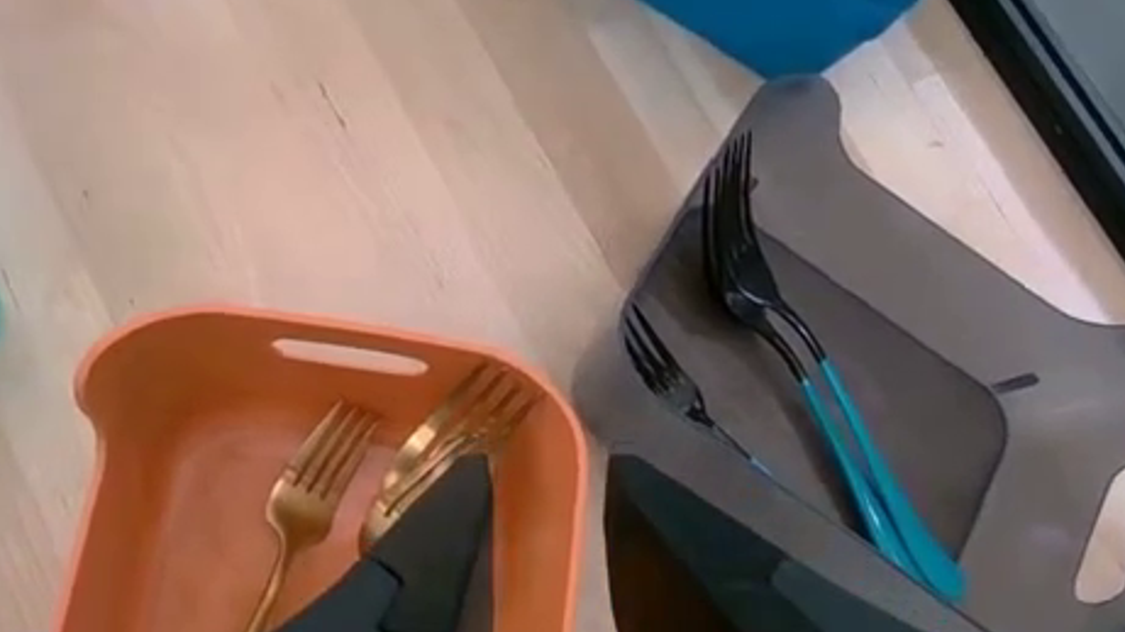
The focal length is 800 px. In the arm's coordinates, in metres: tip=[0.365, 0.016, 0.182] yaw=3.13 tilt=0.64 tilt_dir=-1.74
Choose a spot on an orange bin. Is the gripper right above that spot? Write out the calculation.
Orange bin: at (211, 384)
Spot straight below the gripper: (443, 562)
Offset right in the image: about -0.081 m
Offset up in the image: about 0.056 m
Image right, in the arm's axes = (cos(yaw), sin(yaw)) = (cos(3.13), sin(3.13)) = (-1.000, 0.012)
Image up, in the arm's axes = (-sin(yaw), cos(yaw)) = (-0.012, -1.000)
Move = offset right * image right + offset up * image up = -0.081 * (-1.000, 0.012) + 0.056 * (-0.012, -1.000) = (0.080, -0.057) m
Target = tip + move = (0.365, 0.016) + (0.080, -0.057) = (0.445, -0.041) m
Length of the move = sqrt(0.080^2 + (-0.057)^2) = 0.098 m
Lined up (within 0.02 m)? 0.098 >= 0.02, so no
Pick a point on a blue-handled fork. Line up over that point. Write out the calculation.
Blue-handled fork: at (740, 279)
Spot straight below the gripper: (443, 562)
Offset right in the image: about 0.117 m
Offset up in the image: about 0.112 m
Image right, in the arm's axes = (cos(yaw), sin(yaw)) = (cos(3.13), sin(3.13)) = (-1.000, 0.012)
Image up, in the arm's axes = (-sin(yaw), cos(yaw)) = (-0.012, -1.000)
Move = offset right * image right + offset up * image up = 0.117 * (-1.000, 0.012) + 0.112 * (-0.012, -1.000) = (-0.118, -0.111) m
Target = tip + move = (0.365, 0.016) + (-0.118, -0.111) = (0.247, -0.095) m
Length of the move = sqrt((-0.118)^2 + (-0.111)^2) = 0.162 m
Lined up before moving (within 0.02 m)? 0.162 >= 0.02, so no
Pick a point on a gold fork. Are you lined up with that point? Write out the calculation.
Gold fork: at (318, 474)
Spot straight below the gripper: (443, 562)
Offset right in the image: about -0.046 m
Offset up in the image: about 0.030 m
Image right, in the arm's axes = (cos(yaw), sin(yaw)) = (cos(3.13), sin(3.13)) = (-1.000, 0.012)
Image up, in the arm's axes = (-sin(yaw), cos(yaw)) = (-0.012, -1.000)
Move = offset right * image right + offset up * image up = -0.046 * (-1.000, 0.012) + 0.030 * (-0.012, -1.000) = (0.046, -0.031) m
Target = tip + move = (0.365, 0.016) + (0.046, -0.031) = (0.411, -0.015) m
Length of the move = sqrt(0.046^2 + (-0.031)^2) = 0.055 m
Lined up (within 0.02 m)? 0.055 >= 0.02, so no
